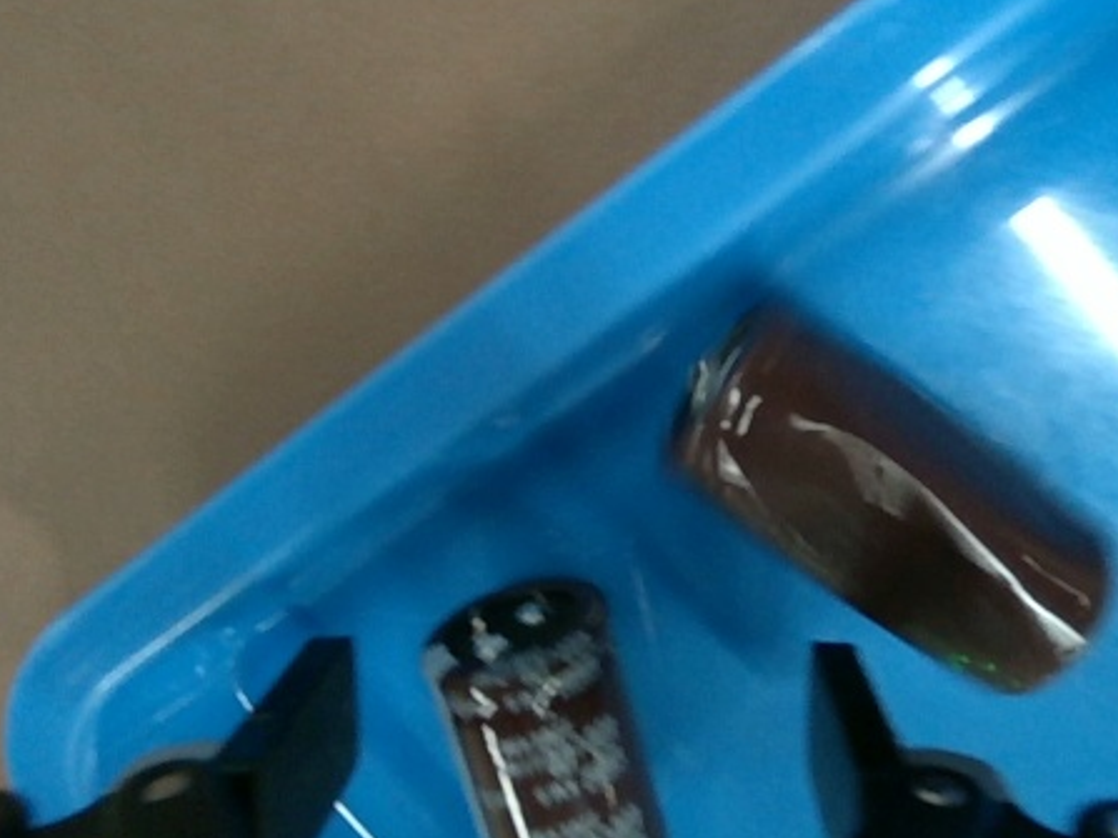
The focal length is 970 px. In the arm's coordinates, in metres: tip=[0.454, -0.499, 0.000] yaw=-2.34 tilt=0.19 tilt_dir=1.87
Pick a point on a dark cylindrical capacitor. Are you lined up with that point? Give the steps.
Dark cylindrical capacitor: pixel (523, 671)
Where the gripper would land: (580, 709)
Error right in the picture ≈ -0.006 m
Error up in the picture ≈ 0.018 m
Picture right, in the arm's axes = (cos(yaw), sin(yaw)) = (cos(-2.34), sin(-2.34)) = (-0.696, -0.718)
Picture up, in the arm's axes = (-sin(yaw), cos(yaw)) = (0.718, -0.696)
Move = error right × picture right + error up × picture up = -0.006 × (-0.696, -0.718) + 0.018 × (0.718, -0.696) = (0.017, -0.008) m
Target = tip + move = (0.454, -0.499) + (0.017, -0.008) = (0.471, -0.507) m
Length of the move = √(0.017² + (-0.008)²) = 0.019 m
Lined up (within 0.02 m)? 0.019 < 0.02, so yes
